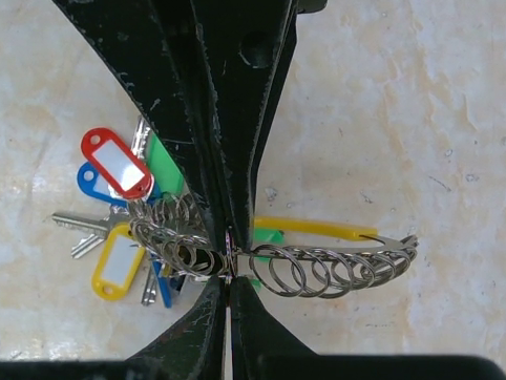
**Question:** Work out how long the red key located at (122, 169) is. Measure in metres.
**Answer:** About 0.049 metres

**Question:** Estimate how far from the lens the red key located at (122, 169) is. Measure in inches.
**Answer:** About 9.3 inches

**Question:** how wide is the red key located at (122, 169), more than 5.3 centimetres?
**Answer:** No

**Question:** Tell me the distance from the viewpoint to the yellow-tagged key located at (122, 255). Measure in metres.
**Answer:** About 0.242 metres

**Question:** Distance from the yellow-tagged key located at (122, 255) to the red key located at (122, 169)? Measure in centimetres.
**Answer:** About 5.0 centimetres

